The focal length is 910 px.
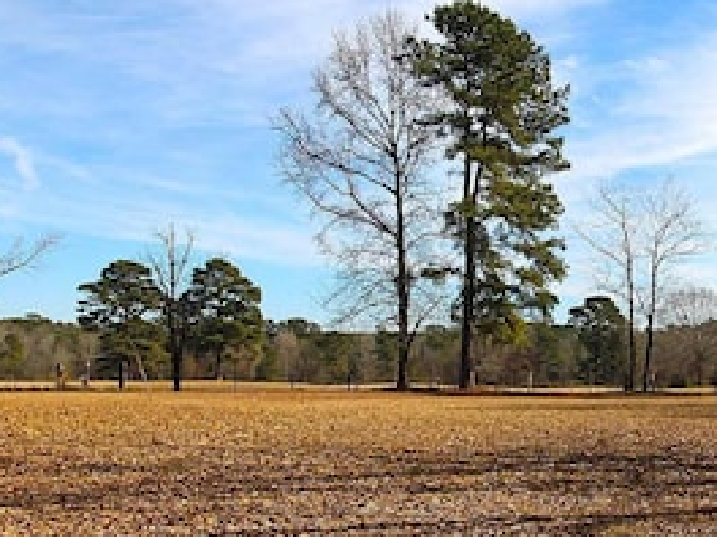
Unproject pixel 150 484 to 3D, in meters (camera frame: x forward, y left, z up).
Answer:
(9.49, 1.95, -2.12)

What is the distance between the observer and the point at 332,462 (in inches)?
423

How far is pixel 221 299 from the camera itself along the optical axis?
49888 mm

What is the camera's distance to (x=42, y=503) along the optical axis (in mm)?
8549

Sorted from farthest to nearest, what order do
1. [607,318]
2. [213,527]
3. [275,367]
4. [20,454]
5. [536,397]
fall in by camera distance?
1. [275,367]
2. [607,318]
3. [536,397]
4. [20,454]
5. [213,527]

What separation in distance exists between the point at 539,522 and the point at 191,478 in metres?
4.08

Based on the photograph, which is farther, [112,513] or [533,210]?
[533,210]

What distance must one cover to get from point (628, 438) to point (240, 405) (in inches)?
421

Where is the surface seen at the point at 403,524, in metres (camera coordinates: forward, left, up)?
(7.24, -0.37, -2.03)

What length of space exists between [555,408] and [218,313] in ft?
104

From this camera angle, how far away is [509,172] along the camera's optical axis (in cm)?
2832

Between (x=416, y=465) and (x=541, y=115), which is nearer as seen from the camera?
(x=416, y=465)

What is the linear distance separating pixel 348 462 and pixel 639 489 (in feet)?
11.9

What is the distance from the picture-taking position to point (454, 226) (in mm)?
27948

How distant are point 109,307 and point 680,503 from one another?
146ft

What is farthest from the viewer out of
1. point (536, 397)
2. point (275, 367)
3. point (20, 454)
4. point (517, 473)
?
point (275, 367)

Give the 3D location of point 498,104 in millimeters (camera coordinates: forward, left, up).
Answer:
(28092, -4384, 5087)

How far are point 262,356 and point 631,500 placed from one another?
151 feet

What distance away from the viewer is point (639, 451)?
36.5 feet

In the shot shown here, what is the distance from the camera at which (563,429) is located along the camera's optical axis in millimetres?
14260

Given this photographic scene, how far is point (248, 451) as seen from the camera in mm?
11933

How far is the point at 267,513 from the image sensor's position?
784 cm

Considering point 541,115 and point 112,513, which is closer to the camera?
point 112,513
